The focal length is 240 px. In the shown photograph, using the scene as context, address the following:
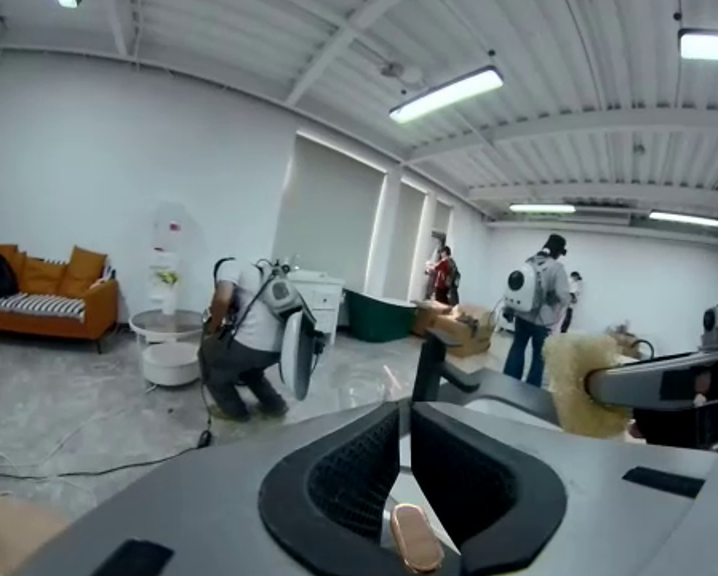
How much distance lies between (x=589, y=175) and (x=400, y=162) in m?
2.90

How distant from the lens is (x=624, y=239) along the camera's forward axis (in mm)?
2728

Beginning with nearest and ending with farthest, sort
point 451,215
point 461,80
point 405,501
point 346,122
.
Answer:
point 405,501 → point 461,80 → point 346,122 → point 451,215

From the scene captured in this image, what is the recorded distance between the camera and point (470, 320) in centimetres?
301.2

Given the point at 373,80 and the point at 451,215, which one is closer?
the point at 373,80

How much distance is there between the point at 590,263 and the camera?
3.26m

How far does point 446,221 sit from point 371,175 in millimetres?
1955

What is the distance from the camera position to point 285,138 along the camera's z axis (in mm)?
2630

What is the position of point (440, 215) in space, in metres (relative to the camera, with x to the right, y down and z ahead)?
(1.563, -1.437, 4.415)

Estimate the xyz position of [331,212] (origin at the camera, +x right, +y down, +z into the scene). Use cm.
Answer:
(-38.4, -102.8, 323.4)

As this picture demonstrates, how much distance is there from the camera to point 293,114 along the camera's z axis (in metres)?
2.60

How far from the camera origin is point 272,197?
2710mm

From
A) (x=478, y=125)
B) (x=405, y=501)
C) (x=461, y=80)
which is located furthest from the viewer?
(x=478, y=125)

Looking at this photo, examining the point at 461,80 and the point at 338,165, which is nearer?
the point at 461,80

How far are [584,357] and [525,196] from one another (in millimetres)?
4398

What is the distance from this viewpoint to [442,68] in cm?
158.0

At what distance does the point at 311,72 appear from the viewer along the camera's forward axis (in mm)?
1806

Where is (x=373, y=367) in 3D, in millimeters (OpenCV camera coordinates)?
(133, 809, 2407)

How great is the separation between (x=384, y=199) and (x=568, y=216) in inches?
139.14

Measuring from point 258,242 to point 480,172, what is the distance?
136.32 inches

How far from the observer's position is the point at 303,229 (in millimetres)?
3035

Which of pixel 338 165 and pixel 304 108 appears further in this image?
pixel 338 165

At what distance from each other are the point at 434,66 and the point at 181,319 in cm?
286.5
